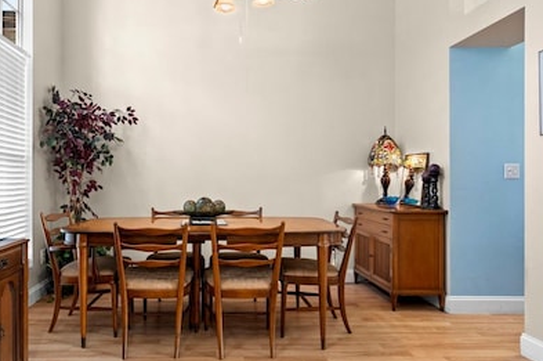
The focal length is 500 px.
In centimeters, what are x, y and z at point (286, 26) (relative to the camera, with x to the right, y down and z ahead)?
(15, -162, 532)

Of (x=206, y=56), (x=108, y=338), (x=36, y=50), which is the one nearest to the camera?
(x=108, y=338)

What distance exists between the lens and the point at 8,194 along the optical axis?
12.4 feet

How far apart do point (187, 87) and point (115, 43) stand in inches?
34.6

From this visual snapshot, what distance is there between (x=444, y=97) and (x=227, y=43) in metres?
2.21

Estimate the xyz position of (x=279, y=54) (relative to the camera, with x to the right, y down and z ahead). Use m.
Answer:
(0.07, -1.33, 5.31)

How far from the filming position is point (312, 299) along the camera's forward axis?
15.4 ft

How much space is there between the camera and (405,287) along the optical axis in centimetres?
432

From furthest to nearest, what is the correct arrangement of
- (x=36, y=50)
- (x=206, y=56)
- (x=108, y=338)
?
(x=206, y=56) → (x=36, y=50) → (x=108, y=338)

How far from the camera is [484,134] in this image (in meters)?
4.29

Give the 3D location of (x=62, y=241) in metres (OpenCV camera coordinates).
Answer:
(-1.51, 0.44, 3.48)

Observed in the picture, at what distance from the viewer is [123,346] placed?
2901mm

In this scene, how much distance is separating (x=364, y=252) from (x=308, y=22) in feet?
8.02

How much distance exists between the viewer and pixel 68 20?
4.99 meters

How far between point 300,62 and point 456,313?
111 inches

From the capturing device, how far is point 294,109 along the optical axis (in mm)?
5322

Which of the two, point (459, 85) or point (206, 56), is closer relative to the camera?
point (459, 85)

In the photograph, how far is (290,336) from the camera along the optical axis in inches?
137

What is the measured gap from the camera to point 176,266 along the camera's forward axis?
324 cm

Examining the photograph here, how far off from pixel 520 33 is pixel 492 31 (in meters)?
0.27

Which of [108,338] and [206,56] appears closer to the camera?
[108,338]

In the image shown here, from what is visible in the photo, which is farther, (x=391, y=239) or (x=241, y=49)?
(x=241, y=49)

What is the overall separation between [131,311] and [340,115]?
2971 millimetres
